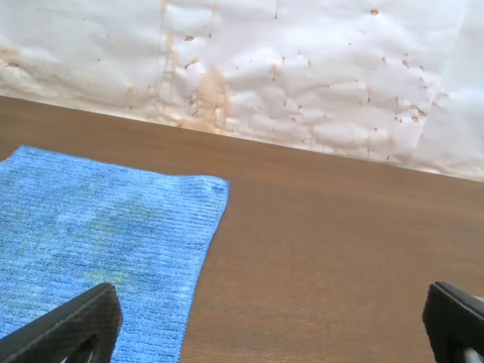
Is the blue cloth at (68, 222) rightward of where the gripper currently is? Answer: No.
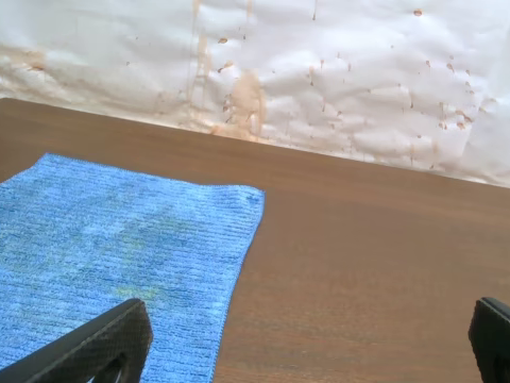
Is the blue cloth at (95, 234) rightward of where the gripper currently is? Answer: No.
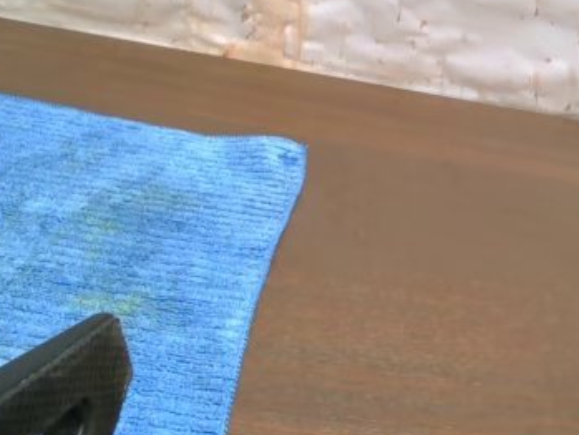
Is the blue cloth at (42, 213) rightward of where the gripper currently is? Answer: No.
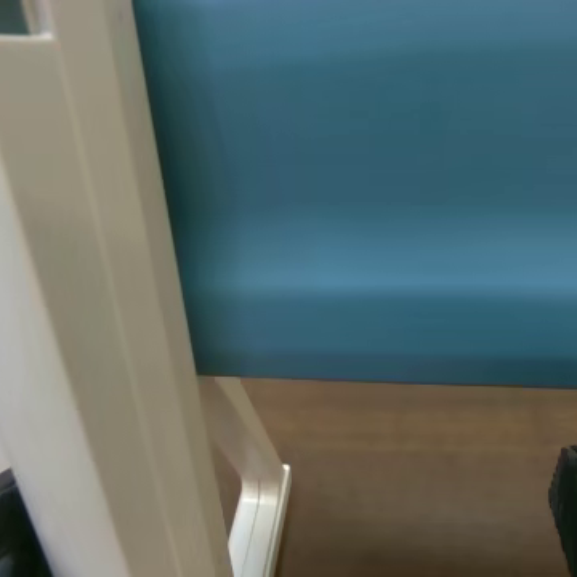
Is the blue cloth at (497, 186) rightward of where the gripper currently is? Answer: Yes.
